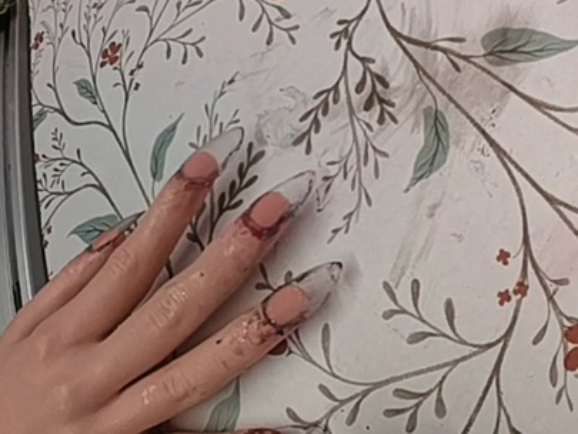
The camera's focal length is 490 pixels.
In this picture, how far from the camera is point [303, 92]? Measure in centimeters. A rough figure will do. approximately 16 centimeters
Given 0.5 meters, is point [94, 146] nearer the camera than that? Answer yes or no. yes
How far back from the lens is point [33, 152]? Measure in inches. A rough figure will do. approximately 9 inches
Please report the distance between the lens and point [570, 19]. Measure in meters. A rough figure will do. approximately 0.12 meters
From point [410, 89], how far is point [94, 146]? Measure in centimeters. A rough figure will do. approximately 14 centimeters
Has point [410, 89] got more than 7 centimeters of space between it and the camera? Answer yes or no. yes
